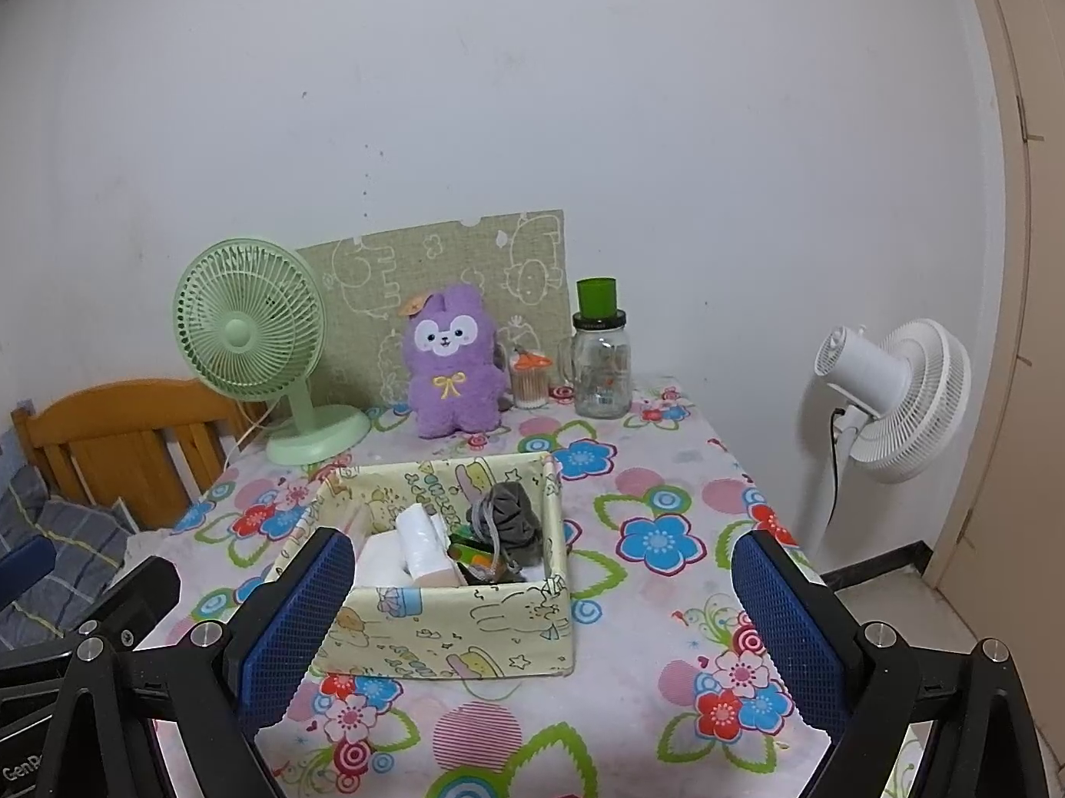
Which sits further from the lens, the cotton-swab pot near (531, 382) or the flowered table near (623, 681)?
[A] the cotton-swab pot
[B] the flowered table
A
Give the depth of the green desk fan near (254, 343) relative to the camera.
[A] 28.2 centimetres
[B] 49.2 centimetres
B
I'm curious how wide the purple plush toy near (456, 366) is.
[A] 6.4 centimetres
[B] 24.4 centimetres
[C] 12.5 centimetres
C
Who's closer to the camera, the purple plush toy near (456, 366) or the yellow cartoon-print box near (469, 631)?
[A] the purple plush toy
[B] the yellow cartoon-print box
B
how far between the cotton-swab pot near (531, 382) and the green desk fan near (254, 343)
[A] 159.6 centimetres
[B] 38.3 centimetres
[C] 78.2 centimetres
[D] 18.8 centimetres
B
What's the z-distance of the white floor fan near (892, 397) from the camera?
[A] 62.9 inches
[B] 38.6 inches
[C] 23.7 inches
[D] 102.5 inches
C
